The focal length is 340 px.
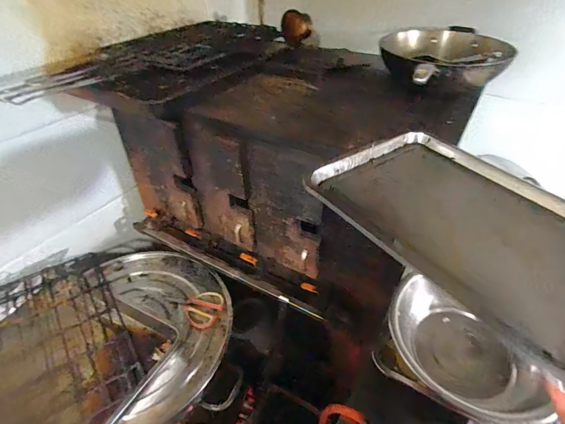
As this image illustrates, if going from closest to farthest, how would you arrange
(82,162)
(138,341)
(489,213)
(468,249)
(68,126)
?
(468,249) < (489,213) < (138,341) < (68,126) < (82,162)

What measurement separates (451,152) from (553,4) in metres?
0.960

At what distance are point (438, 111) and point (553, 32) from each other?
2.394 ft

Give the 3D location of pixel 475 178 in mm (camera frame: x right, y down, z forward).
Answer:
(305, -52, 534)

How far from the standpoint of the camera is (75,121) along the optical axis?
959 millimetres

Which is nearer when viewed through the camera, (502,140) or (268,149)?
(268,149)

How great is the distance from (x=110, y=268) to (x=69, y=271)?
0.106 metres

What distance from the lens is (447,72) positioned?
0.750 metres

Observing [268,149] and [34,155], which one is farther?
[34,155]

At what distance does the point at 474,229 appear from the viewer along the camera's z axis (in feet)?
1.506

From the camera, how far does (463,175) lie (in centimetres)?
54.1

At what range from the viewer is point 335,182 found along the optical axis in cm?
50.4

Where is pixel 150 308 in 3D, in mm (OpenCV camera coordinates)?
(-367, 269, 953)

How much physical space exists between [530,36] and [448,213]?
1.088 meters

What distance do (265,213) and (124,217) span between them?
0.632m

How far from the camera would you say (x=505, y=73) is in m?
1.231

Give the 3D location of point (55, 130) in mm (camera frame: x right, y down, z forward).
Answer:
(-603, -218, 921)

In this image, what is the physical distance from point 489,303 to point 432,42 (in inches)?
34.76

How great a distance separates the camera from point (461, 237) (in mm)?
449

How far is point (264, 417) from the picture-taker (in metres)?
1.254

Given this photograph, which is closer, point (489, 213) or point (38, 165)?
point (489, 213)

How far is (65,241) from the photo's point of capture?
1071 mm

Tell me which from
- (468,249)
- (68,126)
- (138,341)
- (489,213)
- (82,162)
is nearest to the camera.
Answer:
(468,249)
